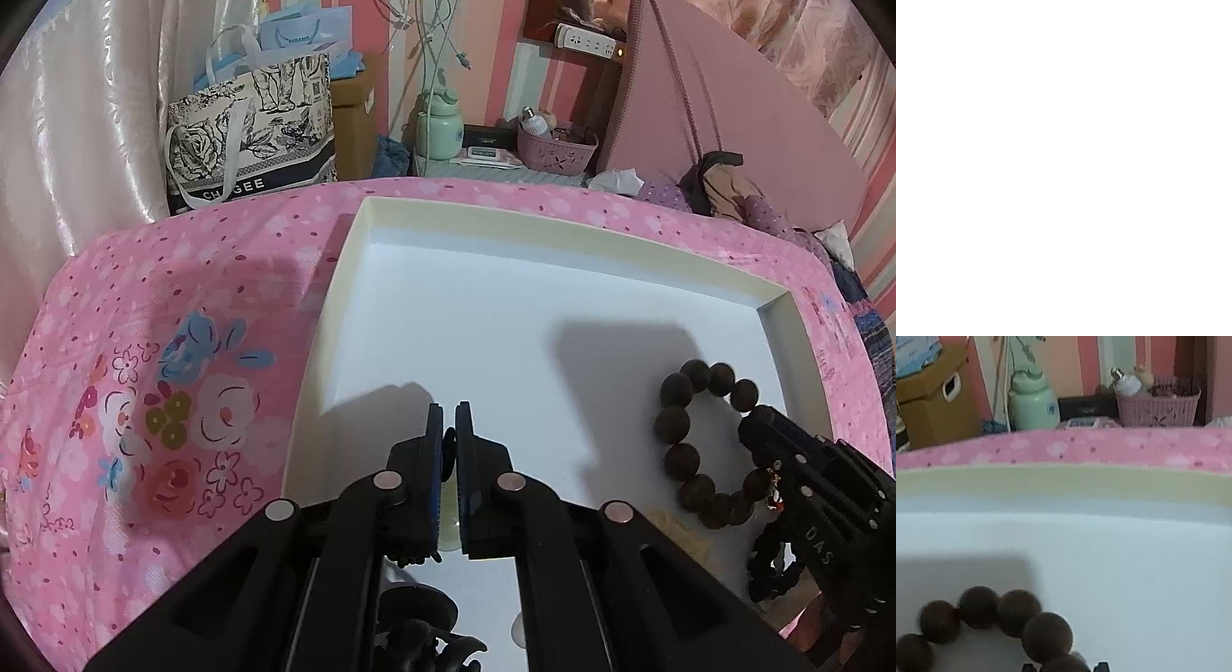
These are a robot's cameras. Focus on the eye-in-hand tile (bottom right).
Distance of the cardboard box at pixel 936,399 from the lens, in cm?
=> It's 66.7 centimetres away.
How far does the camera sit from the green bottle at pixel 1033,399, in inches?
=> Looks like 32.1 inches.
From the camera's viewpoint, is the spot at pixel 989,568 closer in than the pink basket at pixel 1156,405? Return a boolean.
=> true
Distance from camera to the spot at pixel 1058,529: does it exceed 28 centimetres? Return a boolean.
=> false
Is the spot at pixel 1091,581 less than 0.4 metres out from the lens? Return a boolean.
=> true
